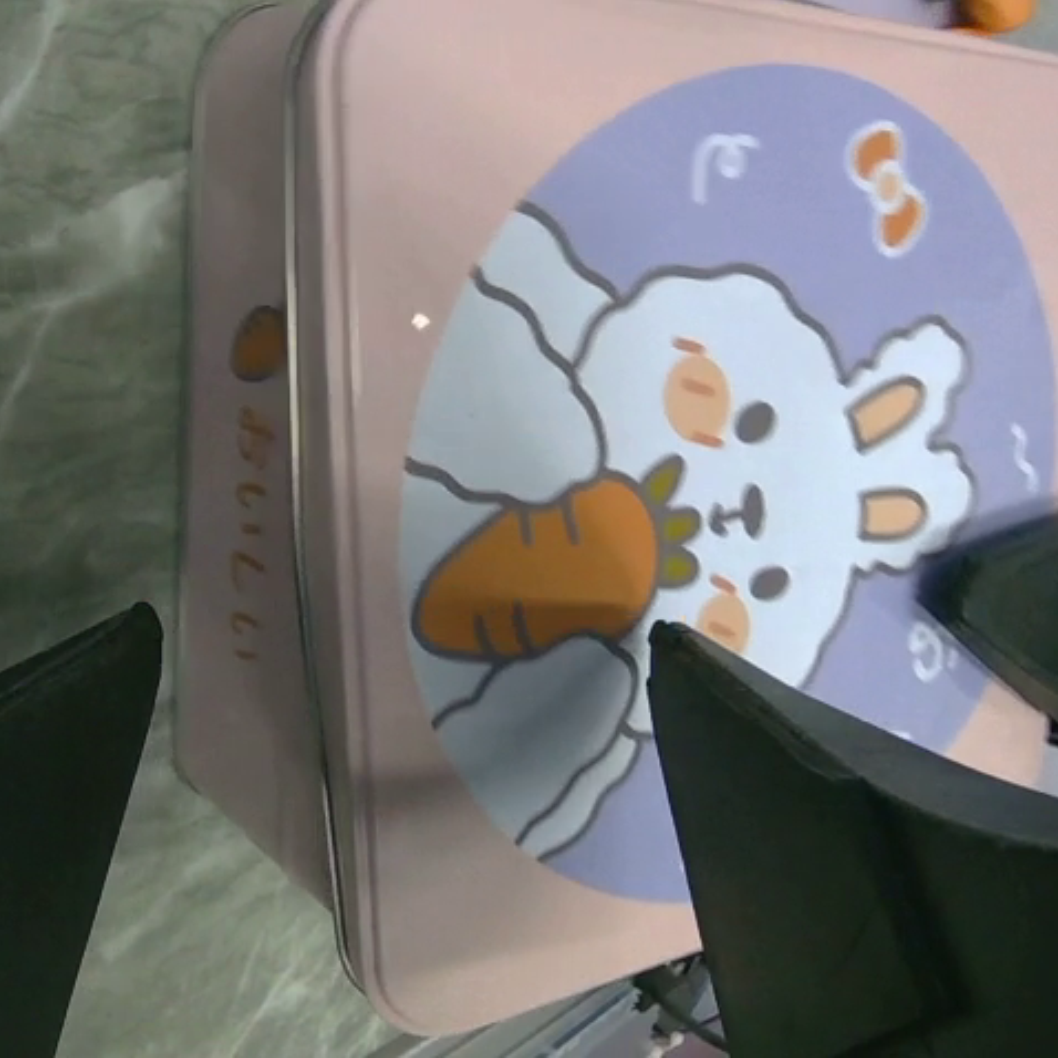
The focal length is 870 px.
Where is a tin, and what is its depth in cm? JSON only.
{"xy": [618, 315], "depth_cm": 14.3}
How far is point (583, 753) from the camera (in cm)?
15.4
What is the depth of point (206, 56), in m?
0.160
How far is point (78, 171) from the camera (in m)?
0.150
